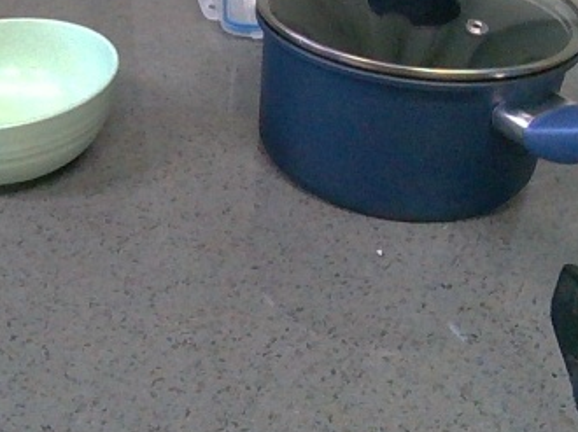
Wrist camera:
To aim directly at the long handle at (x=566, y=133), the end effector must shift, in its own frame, down.
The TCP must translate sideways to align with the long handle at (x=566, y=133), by 0.145 meters to the right.
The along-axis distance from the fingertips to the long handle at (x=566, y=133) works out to 0.171 meters.
